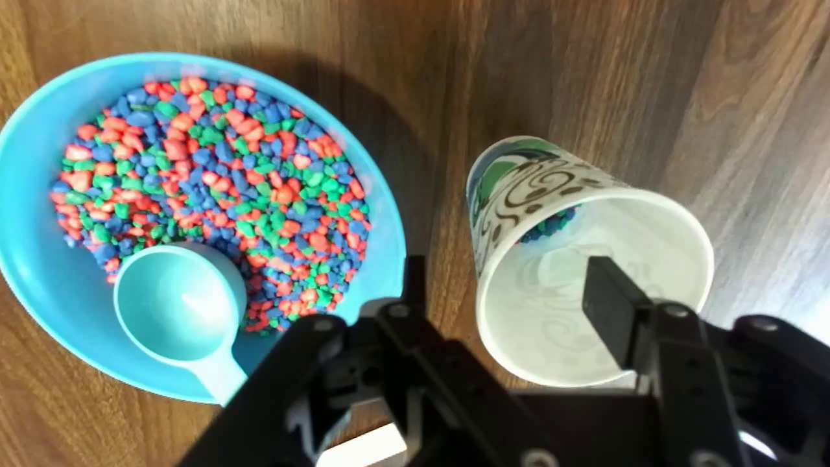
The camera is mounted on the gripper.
### Can you estimate how far the teal scoop near (182, 305) is from the cup near (519, 195)? Tell me briefly.
It's about 0.182 m.

### Teleop here, how wide is the teal scoop so I can set the jaws? Tell me briefly.
Roughly 0.063 m.

